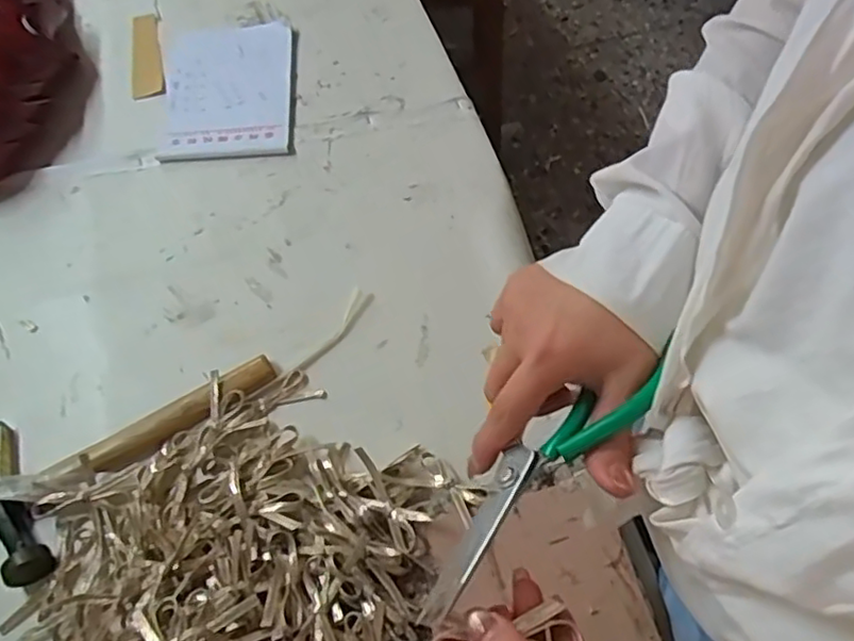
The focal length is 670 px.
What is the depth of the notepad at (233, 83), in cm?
79.7
